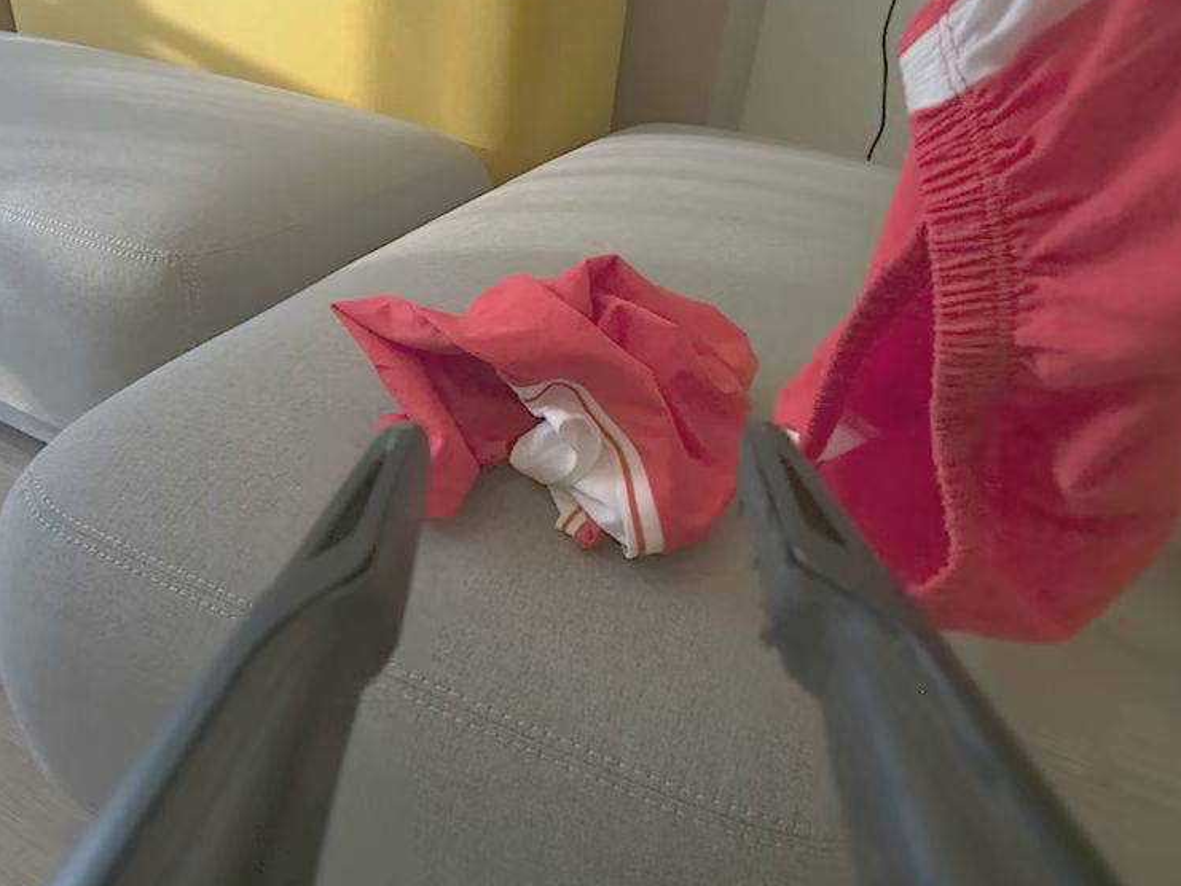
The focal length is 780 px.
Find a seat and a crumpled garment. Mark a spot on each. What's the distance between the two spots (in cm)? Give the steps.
Seat: pixel (545, 693), depth ≈ 33.5 cm
Crumpled garment: pixel (611, 359), depth ≈ 35.7 cm
Difference across the image ≈ 14.6 cm
Depth difference = 35.7 - 33.5 = 2.2 cm
Total distance = √(difference across the image² + depth difference²) = √(14.6² + 2.2²) = 14.8 cm
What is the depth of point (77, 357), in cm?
72.6
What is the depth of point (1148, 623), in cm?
90.0
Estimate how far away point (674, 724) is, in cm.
32.6
